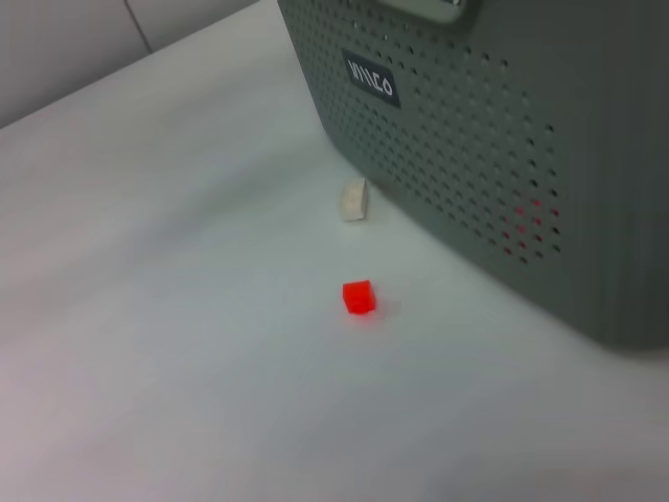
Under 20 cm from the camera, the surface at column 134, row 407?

no

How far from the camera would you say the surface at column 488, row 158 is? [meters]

0.278 m or so.

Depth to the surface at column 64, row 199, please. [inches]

21.6 in.

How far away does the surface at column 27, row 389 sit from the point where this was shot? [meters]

Roughly 0.395 m from the viewpoint.

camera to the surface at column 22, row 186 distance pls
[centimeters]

Close to 58.9 cm.

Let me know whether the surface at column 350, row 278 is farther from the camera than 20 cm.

yes

